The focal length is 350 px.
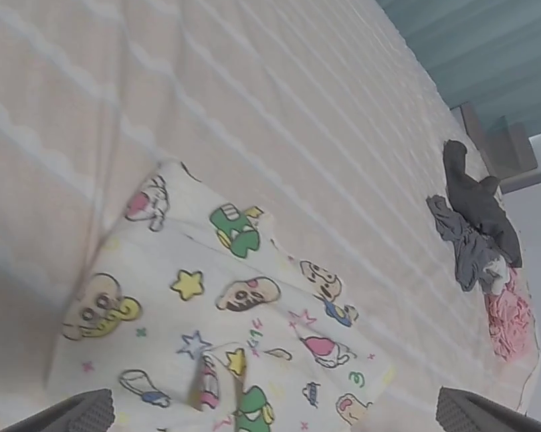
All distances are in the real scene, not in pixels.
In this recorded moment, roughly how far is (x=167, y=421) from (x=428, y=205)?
0.73m

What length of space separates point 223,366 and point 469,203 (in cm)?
84.7

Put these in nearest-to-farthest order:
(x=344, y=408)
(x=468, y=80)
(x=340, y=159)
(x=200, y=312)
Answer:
(x=200, y=312) < (x=344, y=408) < (x=340, y=159) < (x=468, y=80)

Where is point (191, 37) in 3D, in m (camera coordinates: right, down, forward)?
(-0.091, -0.206, 0.368)

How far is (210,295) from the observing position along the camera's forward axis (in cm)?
24.5

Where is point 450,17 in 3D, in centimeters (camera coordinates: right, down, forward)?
(77.8, -86.9, 128.3)

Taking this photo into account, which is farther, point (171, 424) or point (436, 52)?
point (436, 52)

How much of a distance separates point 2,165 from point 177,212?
0.13 meters

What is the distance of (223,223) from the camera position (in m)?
0.28

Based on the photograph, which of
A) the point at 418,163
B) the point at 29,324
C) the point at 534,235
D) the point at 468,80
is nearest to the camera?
the point at 29,324

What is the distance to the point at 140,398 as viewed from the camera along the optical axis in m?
0.19

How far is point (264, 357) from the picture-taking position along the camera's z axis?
26.1 centimetres

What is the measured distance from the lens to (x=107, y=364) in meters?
0.19

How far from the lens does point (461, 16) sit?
49.71 inches

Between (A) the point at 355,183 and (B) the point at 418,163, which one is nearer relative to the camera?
(A) the point at 355,183

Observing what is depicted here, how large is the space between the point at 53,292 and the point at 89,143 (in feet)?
0.39

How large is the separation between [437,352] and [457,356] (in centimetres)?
11.7

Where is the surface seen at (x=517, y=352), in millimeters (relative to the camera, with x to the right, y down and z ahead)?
(762, 418, 878)

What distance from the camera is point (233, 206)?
29.0 cm

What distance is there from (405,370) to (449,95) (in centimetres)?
160.3

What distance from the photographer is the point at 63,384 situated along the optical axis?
179mm

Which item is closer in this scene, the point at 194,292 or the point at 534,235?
the point at 194,292

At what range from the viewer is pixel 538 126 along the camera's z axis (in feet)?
5.30
